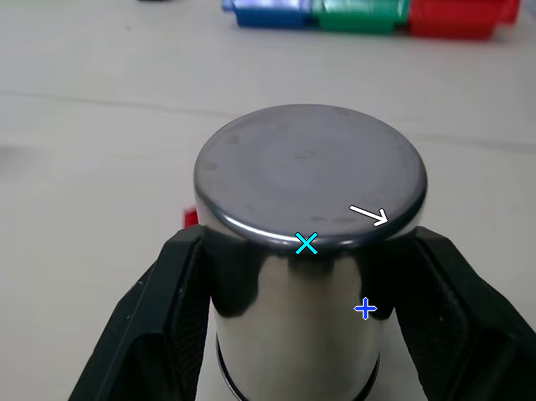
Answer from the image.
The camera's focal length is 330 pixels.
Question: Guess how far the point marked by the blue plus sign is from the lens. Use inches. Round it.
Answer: About 3 inches.

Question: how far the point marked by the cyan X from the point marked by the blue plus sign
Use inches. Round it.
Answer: About 1 inch.

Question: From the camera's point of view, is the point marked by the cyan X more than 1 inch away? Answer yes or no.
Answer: Yes.

